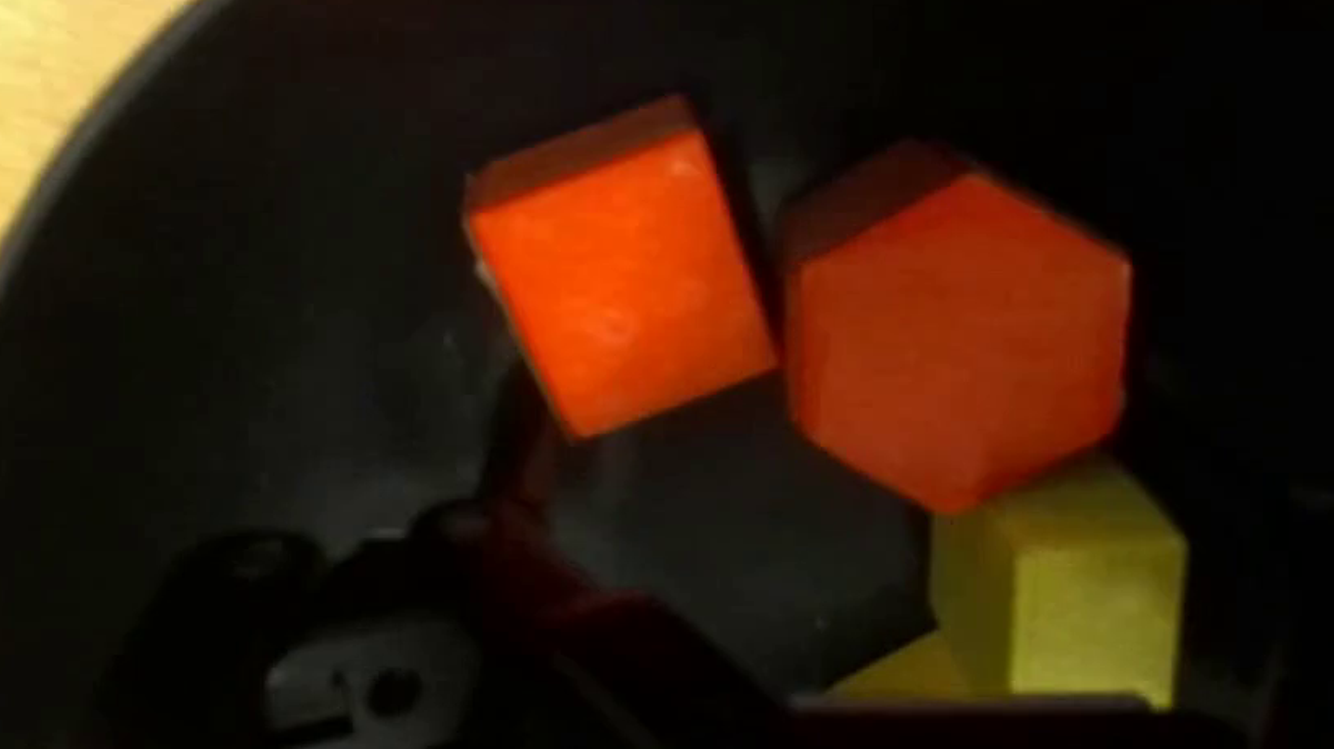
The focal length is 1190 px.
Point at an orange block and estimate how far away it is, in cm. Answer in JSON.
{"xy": [624, 272], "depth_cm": 13.5}
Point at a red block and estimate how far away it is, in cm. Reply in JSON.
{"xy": [962, 337], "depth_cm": 13.2}
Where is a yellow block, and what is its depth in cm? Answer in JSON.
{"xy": [1094, 588], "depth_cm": 13.2}
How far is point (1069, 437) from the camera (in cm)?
13.8
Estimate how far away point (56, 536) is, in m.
0.118
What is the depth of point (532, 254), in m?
0.133
